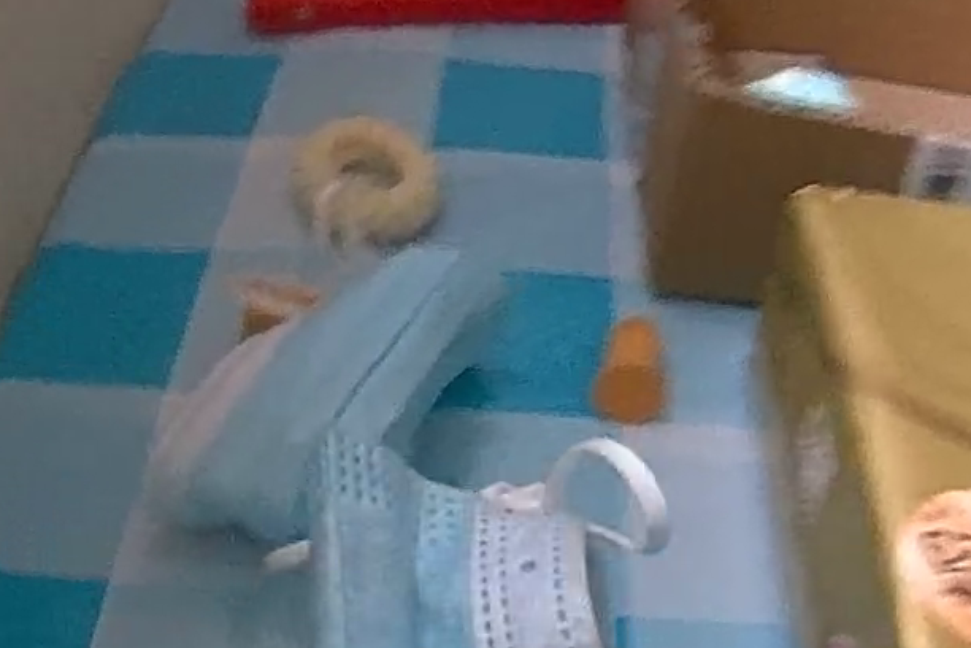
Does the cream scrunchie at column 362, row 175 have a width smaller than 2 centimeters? nope
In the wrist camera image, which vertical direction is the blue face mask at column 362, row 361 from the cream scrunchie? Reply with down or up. down
